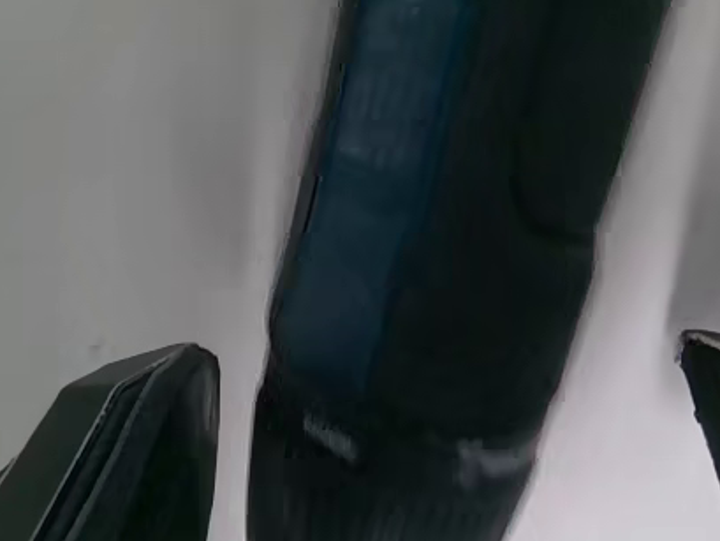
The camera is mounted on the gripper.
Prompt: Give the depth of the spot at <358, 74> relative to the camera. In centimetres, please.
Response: 7.5 centimetres

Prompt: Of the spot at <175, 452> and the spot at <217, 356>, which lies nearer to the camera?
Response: the spot at <175, 452>

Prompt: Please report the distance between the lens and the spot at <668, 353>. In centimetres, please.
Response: 10.0 centimetres

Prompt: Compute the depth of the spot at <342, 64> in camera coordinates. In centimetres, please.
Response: 7.7 centimetres

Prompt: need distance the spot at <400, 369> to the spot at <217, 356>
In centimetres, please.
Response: 3.7 centimetres

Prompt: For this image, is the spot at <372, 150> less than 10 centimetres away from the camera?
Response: yes

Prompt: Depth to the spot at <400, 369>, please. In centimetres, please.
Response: 7.7 centimetres

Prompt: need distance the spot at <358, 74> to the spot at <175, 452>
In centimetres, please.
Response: 4.7 centimetres

